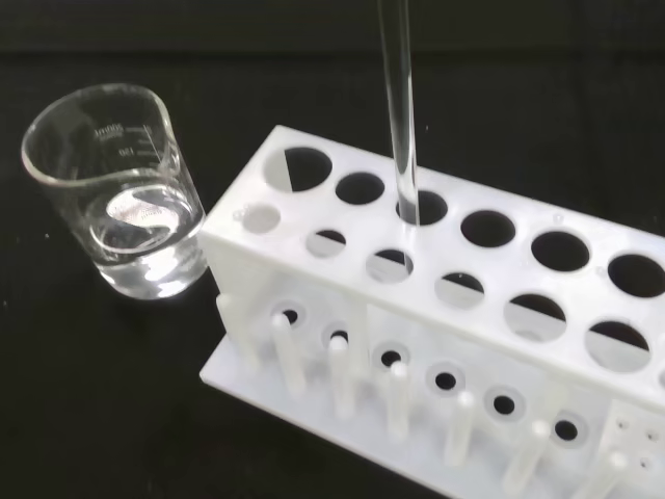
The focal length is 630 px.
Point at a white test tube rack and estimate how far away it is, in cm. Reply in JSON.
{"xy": [497, 371], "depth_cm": 30.2}
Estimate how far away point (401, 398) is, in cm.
25.5
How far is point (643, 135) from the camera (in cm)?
39.4
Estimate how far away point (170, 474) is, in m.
0.294
